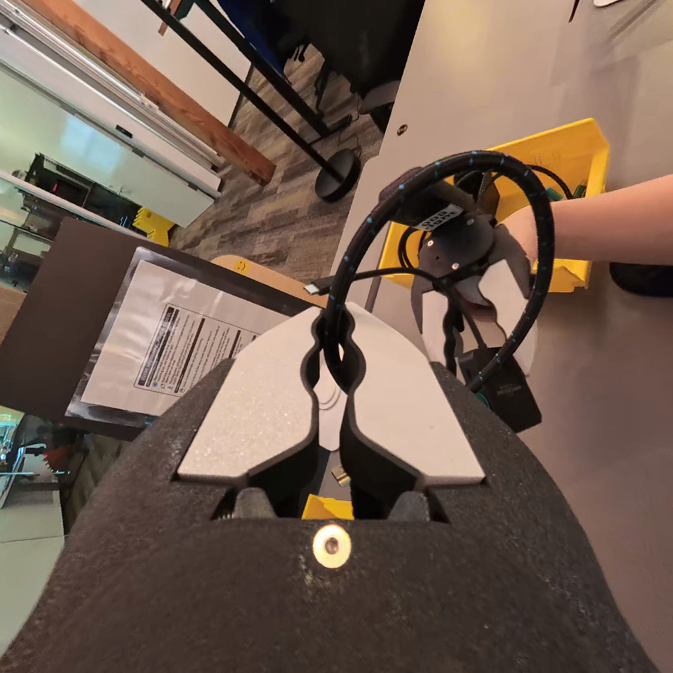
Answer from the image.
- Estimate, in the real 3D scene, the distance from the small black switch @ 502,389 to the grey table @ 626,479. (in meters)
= 0.281
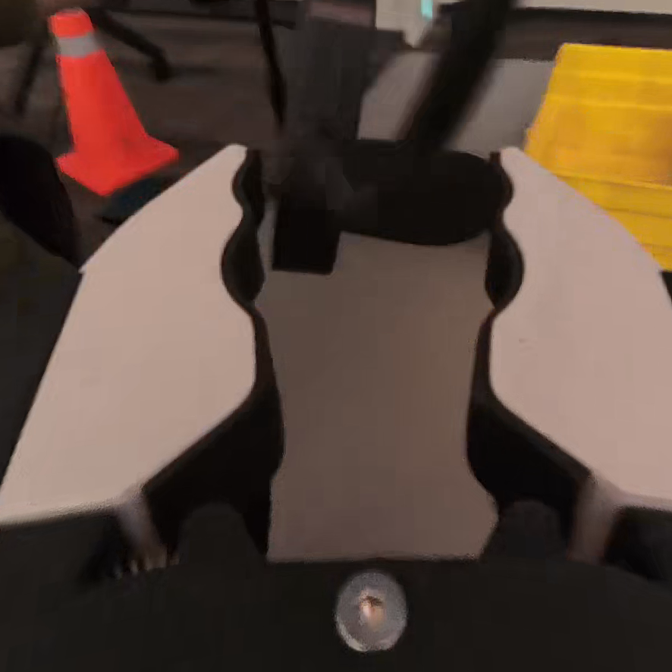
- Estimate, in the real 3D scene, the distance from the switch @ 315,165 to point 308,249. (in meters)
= 0.019
